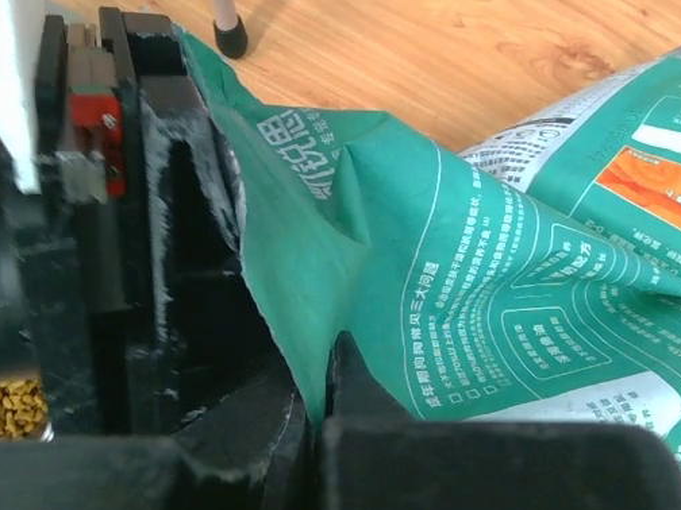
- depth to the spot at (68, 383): 10.6 centimeters
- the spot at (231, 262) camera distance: 11.5 centimeters
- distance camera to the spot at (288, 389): 10.1 centimeters
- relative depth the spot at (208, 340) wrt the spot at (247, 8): -25.7 centimeters
